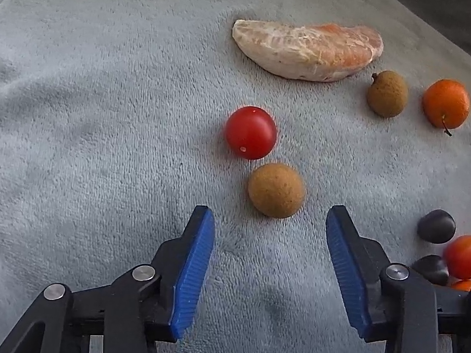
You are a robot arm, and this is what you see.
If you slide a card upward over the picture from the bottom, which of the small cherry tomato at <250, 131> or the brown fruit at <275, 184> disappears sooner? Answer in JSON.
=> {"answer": "the brown fruit"}
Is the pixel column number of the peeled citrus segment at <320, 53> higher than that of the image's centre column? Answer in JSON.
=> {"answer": "yes"}
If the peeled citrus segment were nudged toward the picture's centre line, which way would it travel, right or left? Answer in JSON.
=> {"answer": "left"}
